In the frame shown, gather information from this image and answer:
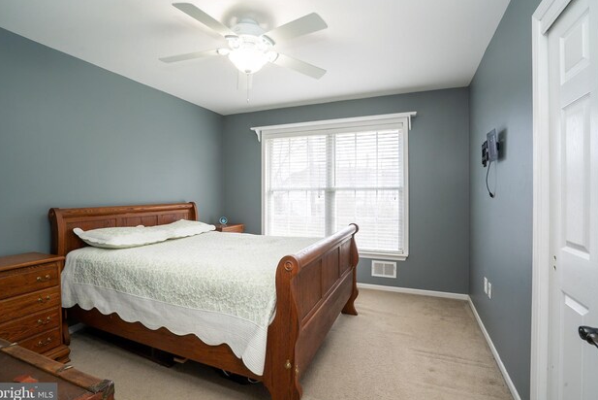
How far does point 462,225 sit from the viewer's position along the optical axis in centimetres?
339

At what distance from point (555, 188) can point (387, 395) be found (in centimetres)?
156

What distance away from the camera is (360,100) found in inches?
150

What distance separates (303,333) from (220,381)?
78cm

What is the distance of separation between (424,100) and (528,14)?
2014 millimetres

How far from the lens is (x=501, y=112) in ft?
6.71

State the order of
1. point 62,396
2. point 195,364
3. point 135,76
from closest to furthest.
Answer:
point 62,396
point 195,364
point 135,76

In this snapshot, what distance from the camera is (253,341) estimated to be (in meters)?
1.57

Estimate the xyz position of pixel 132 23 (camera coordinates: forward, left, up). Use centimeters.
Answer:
(214, 129, 137)

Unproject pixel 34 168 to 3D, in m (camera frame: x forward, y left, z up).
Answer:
(2.39, 2.28, 0.27)

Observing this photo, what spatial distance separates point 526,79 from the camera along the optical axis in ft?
5.12

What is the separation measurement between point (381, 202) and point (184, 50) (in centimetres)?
288

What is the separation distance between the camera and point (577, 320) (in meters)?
1.11

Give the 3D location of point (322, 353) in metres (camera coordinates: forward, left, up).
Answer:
(2.26, -0.19, -1.25)

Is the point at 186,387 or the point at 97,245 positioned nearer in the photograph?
the point at 186,387

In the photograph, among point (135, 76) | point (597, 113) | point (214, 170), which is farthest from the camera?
point (214, 170)

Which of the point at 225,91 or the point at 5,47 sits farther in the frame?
the point at 225,91

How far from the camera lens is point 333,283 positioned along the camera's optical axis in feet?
8.05

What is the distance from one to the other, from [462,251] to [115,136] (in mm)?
4267

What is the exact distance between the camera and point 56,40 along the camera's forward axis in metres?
2.36

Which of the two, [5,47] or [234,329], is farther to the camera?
[5,47]

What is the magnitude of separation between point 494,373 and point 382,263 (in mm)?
1806

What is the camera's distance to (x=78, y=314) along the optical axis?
2377 millimetres
